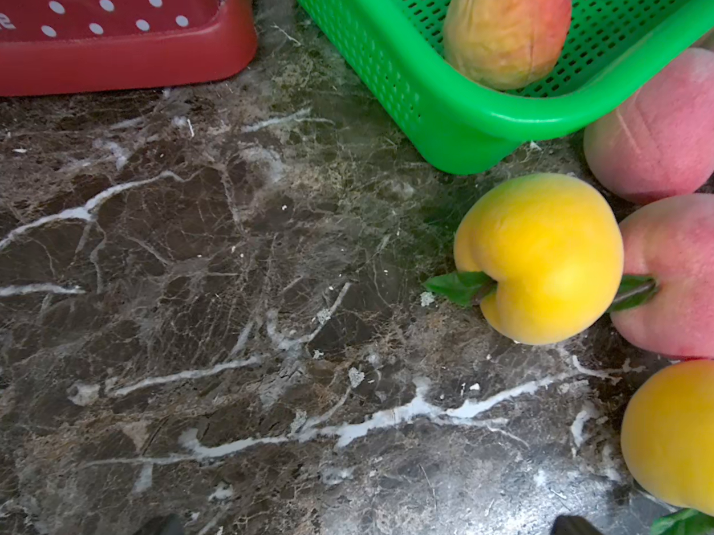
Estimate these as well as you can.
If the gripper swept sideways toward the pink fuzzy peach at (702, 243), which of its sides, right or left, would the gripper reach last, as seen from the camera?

right

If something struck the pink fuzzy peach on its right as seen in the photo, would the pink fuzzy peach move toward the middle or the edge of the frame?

the middle

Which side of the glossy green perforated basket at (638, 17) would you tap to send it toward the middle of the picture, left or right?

right

